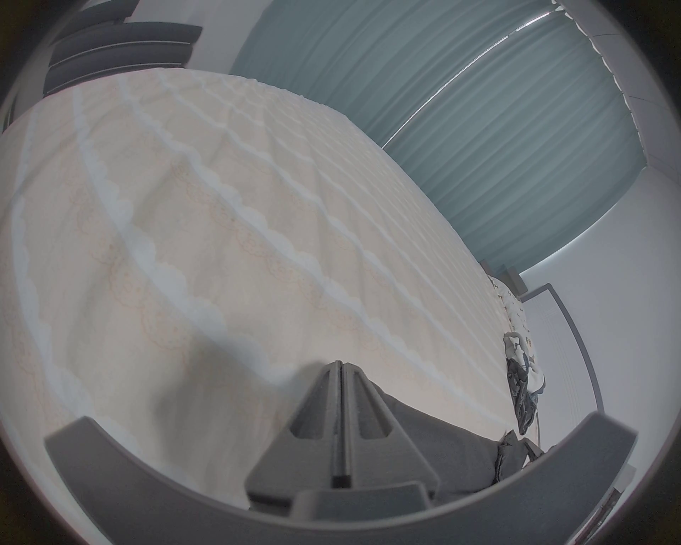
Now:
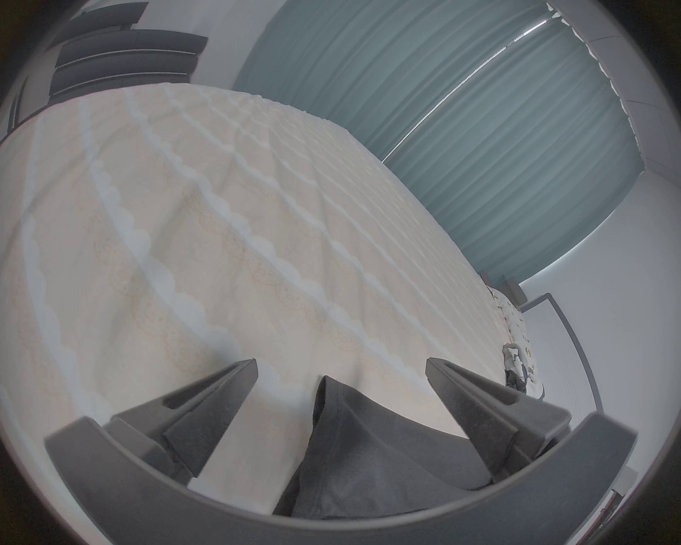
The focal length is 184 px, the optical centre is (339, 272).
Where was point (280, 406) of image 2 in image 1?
[268, 389]
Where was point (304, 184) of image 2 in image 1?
[300, 160]
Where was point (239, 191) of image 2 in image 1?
[230, 164]
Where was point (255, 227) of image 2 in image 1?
[246, 199]
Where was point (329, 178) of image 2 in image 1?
[326, 157]
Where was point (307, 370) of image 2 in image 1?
[301, 350]
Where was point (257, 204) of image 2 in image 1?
[249, 177]
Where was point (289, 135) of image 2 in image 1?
[285, 115]
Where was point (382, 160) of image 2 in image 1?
[381, 146]
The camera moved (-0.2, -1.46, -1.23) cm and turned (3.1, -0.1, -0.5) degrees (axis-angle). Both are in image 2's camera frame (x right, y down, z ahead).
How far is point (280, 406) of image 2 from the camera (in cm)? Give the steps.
In image 1: (268, 389)
Lens distortion: too large to triangulate
Depth ≈ 9.3 cm
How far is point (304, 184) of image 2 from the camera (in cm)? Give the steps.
In image 1: (300, 160)
Lens distortion: too large to triangulate
Depth ≈ 24.5 cm
